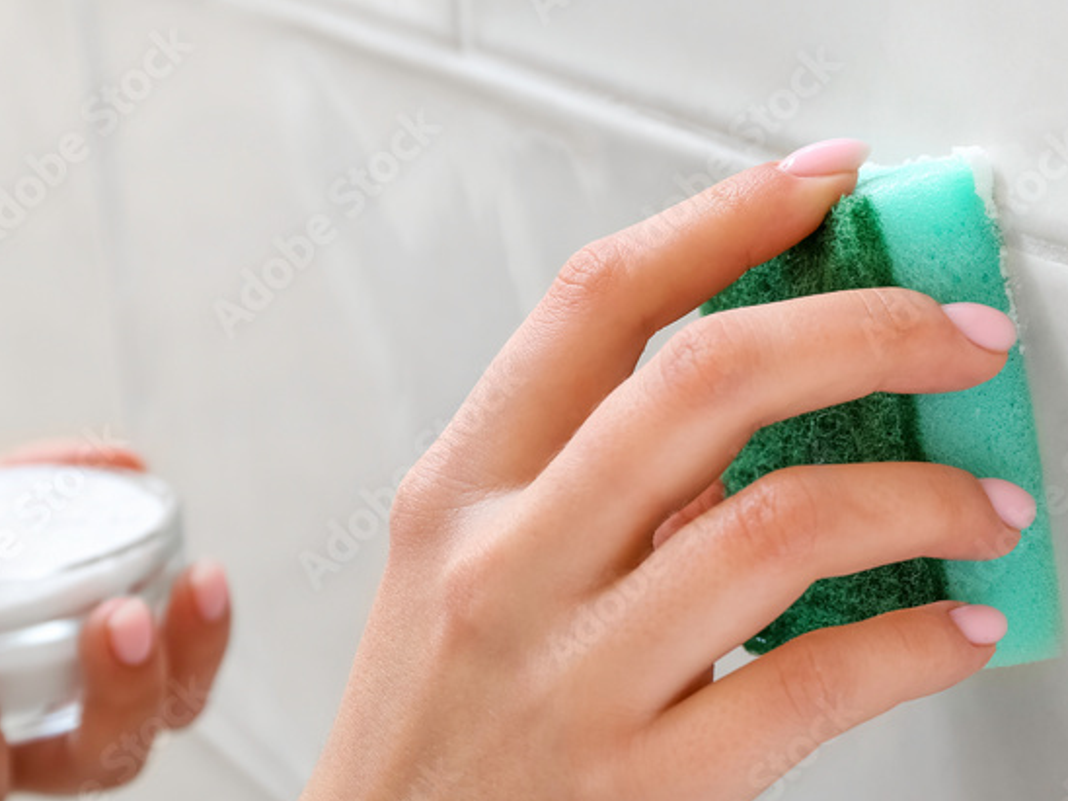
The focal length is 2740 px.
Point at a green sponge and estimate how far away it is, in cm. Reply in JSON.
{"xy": [942, 429], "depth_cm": 47.4}
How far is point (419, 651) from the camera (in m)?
0.486
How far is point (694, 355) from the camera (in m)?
0.442
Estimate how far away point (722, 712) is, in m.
0.461
